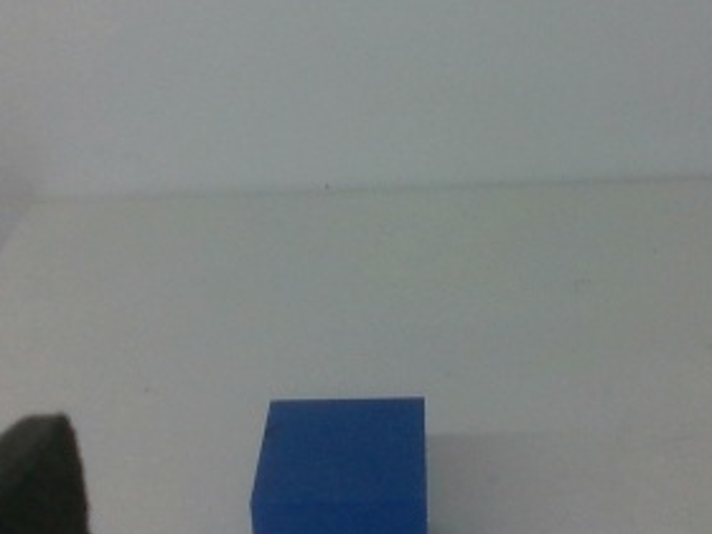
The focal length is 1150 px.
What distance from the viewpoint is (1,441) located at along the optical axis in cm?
11.3

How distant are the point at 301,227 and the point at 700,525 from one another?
0.287m

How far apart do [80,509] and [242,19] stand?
0.507 meters

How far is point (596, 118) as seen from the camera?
24.64 inches

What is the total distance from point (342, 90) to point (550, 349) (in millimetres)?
204

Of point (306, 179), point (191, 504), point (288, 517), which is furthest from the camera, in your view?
point (306, 179)

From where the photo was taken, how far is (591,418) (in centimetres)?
44.9

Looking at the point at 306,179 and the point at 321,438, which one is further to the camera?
the point at 306,179

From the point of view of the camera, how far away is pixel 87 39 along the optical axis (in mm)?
609

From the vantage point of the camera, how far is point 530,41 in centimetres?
60.6

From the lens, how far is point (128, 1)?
59.9 cm

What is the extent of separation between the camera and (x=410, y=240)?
594mm

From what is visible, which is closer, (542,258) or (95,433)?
(95,433)

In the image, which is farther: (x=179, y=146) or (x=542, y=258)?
(x=179, y=146)

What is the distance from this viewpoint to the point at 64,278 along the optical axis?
0.579 metres

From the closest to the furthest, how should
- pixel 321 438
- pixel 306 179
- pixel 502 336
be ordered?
pixel 321 438 < pixel 502 336 < pixel 306 179

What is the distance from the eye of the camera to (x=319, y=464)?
0.338 meters

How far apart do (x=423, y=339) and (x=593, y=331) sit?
0.075 meters

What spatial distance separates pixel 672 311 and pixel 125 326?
0.247 metres

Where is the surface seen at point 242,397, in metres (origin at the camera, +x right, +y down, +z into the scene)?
(-0.046, 0.053, 0.476)

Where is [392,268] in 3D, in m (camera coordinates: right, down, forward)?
(0.018, 0.001, 0.567)

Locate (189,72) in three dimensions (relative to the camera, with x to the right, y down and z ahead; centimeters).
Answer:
(-8.9, -10.4, 61.6)

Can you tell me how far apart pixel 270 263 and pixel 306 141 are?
0.289ft
